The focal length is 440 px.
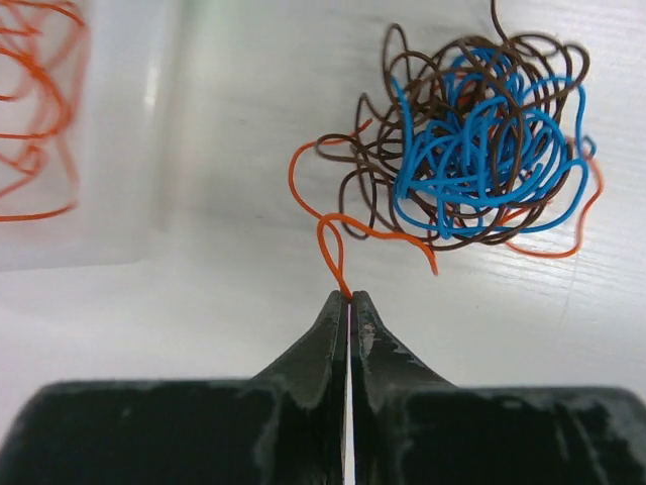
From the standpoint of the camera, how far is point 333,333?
0.101 m

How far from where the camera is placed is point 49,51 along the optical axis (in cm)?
20.3

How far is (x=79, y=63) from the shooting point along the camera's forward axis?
0.665 ft

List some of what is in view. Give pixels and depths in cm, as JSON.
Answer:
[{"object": "ball", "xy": [481, 152], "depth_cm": 14.1}]

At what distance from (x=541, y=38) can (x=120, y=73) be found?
0.162m

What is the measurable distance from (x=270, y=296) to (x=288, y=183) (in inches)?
2.25

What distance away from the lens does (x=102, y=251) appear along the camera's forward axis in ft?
0.596

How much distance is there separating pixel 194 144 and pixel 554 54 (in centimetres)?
15.9

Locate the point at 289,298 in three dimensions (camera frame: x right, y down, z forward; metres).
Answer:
(-0.016, 0.028, 0.217)

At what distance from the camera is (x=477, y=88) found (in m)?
0.150

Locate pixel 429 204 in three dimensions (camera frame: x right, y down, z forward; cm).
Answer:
(4.3, -1.5, 17.4)

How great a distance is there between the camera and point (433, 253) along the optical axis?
198 mm

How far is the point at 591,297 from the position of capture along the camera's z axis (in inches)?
7.50

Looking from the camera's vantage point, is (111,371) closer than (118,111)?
No

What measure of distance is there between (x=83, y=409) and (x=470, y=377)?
20.7 centimetres

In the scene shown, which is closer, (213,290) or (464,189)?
(464,189)

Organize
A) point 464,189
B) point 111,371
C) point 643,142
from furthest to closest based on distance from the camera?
point 111,371 → point 643,142 → point 464,189

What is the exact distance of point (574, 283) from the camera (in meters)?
0.190
